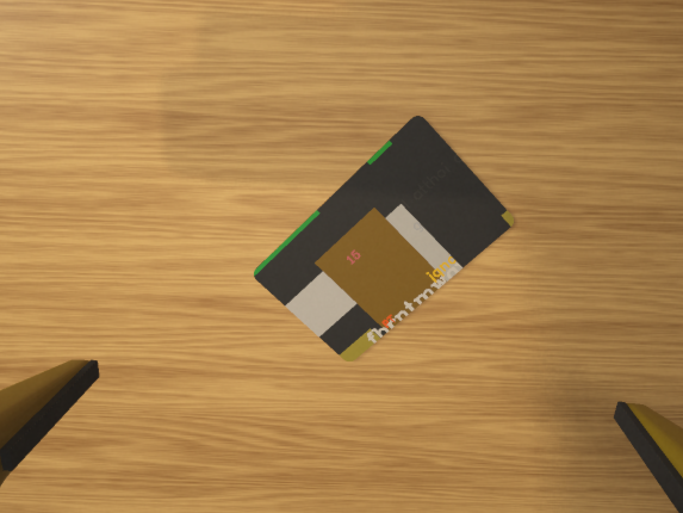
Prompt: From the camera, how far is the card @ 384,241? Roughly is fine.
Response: 19 cm.

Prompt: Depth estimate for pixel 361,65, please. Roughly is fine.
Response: 17 cm.

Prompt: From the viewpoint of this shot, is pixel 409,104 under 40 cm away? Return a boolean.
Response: True

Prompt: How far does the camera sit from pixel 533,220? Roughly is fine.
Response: 18 cm.

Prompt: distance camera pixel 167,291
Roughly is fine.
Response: 20 cm.

